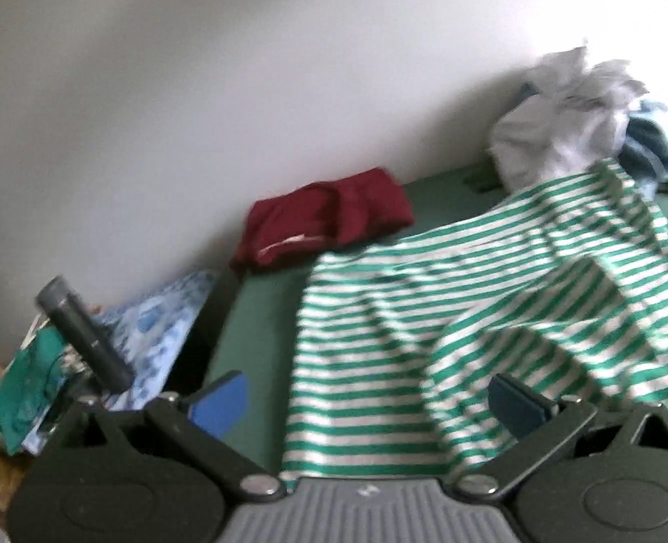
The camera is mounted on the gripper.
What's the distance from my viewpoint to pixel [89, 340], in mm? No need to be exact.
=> The camera is 466 mm from pixel [89, 340].
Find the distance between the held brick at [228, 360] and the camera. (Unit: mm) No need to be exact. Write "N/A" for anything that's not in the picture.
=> N/A
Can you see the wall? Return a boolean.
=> true
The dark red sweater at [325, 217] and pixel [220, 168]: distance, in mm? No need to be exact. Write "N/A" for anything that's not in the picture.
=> Looks like 270 mm.
